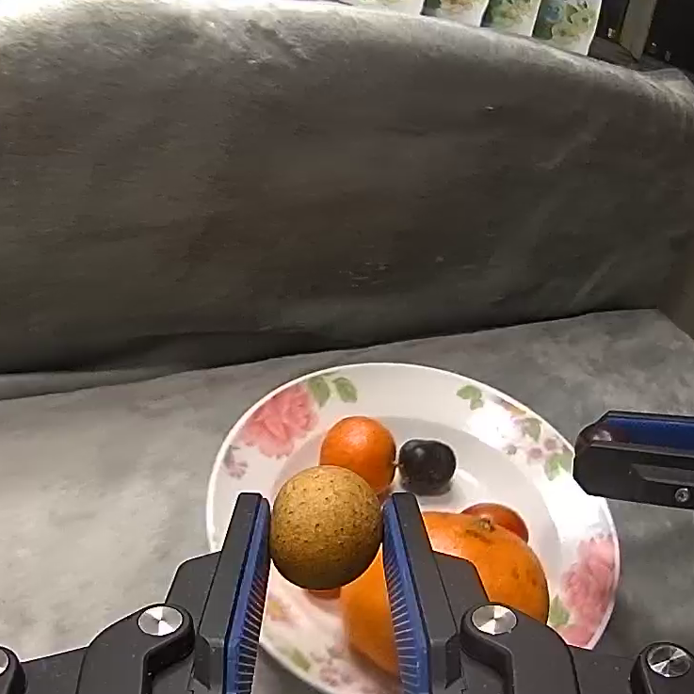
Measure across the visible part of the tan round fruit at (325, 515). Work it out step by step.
Real size ~ 2.6 cm
Opposite edges: (325, 466), (325, 589)
Apparent size = 589 - 466 = 123 px
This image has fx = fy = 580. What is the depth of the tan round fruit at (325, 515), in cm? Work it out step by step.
Depth = focal length * real size / apparent size = 580 * 2.6 / 123 = 12.3 cm
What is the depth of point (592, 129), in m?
0.328
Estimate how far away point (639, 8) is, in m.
1.091
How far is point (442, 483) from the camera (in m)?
0.264
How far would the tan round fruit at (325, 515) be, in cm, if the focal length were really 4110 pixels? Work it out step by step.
Depth = focal length * real size / apparent size = 4110 * 2.6 / 123 = 86.9 cm
